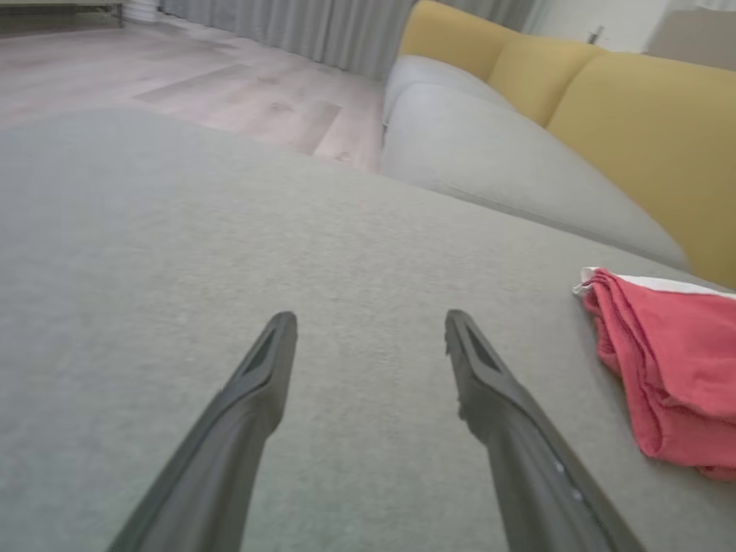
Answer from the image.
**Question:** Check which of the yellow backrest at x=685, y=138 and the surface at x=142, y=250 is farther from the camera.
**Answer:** the yellow backrest at x=685, y=138

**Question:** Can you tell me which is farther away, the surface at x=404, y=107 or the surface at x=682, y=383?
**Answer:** the surface at x=404, y=107

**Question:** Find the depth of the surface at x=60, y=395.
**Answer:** ~0.147m

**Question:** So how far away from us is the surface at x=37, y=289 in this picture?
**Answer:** ~0.181m

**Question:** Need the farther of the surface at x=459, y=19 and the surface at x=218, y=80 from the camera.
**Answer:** the surface at x=459, y=19

